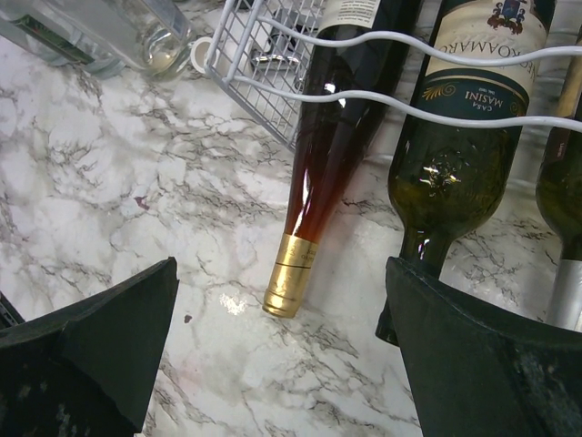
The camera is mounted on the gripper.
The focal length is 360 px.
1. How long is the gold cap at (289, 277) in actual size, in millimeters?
My estimate is 61 mm.
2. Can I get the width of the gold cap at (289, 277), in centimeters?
Best guess: 2.7 cm.
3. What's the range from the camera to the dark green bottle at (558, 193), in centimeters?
Around 20.9 cm.
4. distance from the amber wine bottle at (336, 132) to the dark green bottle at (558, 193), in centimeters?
14.5 cm
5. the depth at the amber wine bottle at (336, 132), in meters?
0.261 m from the camera.
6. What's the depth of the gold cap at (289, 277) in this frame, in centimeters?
The gold cap at (289, 277) sits about 27.1 cm away.
